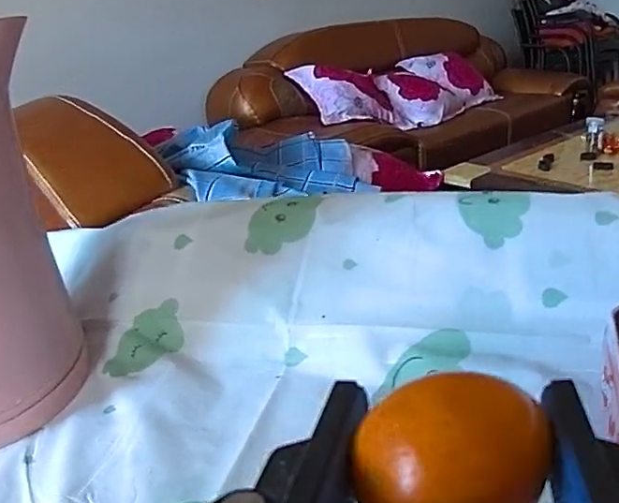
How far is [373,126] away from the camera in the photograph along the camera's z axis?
7.327 ft

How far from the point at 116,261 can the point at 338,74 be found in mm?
2228

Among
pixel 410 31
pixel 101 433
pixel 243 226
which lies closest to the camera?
pixel 101 433

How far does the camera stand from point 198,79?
2.654 meters

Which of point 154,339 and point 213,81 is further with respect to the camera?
point 213,81

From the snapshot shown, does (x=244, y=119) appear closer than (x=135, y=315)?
No

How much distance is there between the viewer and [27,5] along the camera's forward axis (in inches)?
80.45

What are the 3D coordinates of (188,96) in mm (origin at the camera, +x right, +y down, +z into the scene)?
(-602, -727, 2645)

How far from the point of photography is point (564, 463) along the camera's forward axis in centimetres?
8.4

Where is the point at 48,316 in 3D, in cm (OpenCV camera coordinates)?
(-15.6, 3.6, 31.2)

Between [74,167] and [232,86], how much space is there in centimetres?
152.0

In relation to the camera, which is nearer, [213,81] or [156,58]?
[156,58]

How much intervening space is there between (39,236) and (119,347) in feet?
0.287

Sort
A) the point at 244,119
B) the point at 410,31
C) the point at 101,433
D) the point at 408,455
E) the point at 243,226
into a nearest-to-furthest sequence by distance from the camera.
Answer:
the point at 408,455
the point at 101,433
the point at 243,226
the point at 244,119
the point at 410,31

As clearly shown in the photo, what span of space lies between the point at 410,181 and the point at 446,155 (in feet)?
2.731

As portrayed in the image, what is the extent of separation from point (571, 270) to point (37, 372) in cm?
31.0

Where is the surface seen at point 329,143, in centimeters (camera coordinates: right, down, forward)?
(5.0, -30.0, 159.2)

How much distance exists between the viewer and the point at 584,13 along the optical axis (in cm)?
346.5

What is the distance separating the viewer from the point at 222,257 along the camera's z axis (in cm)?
36.6

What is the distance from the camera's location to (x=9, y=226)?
0.944ft

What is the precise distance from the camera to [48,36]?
7.031 ft

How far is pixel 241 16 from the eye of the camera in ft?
8.888

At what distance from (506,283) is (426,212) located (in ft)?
0.220
